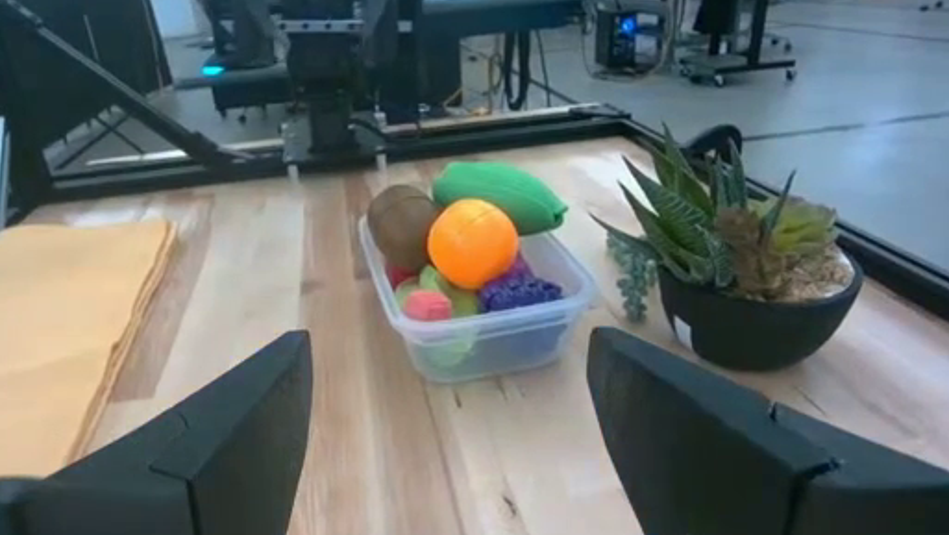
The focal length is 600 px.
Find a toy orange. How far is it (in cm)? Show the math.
Position in the image: (472, 234)
Opposite edges: (442, 212), (502, 273)
Size in pixels = √((502 - 442)² + (273 - 212)²) = 86 px
Actual size ≈ 5.0 cm
Depth = focal length · actual size / size in pixels = 600 · 5.0 / 86 = 34.9 cm
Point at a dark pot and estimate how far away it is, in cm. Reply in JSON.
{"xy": [751, 335], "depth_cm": 31.9}
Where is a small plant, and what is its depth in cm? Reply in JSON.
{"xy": [731, 241], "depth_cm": 29.6}
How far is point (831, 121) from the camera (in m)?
3.58
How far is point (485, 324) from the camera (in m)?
0.32
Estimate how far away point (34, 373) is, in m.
0.38
